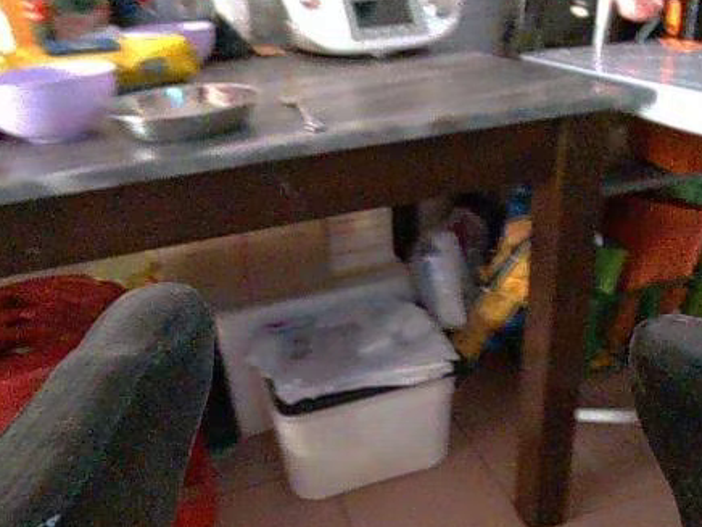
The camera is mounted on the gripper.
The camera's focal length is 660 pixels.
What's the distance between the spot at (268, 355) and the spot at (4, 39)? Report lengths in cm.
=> roughly 60.4 centimetres
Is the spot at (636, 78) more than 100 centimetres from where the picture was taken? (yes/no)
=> no
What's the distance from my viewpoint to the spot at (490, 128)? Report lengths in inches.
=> roughly 26.2 inches
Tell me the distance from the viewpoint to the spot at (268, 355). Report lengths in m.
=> roughly 1.108 metres
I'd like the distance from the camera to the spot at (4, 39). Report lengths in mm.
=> roughly 939 millimetres
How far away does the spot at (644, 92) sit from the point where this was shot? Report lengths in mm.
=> roughly 738 millimetres
